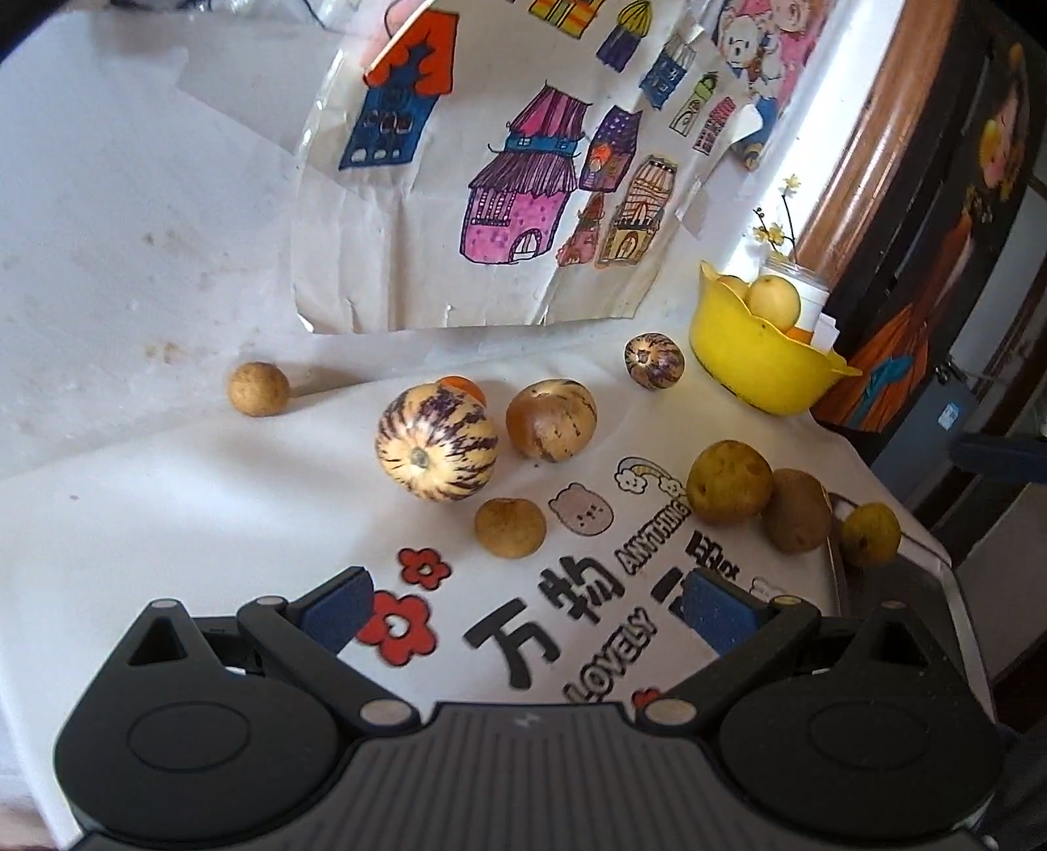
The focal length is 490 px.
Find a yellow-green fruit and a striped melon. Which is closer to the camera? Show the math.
Yellow-green fruit: at (870, 536), depth: about 29.6 cm
Striped melon: at (438, 441), depth: about 18.8 cm
Compare the depths: 18.8 < 29.6
Closer to the camera: striped melon
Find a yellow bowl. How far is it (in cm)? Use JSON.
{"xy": [776, 374], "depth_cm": 43.9}
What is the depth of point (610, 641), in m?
0.193
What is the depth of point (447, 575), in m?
0.188
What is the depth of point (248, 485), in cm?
17.5
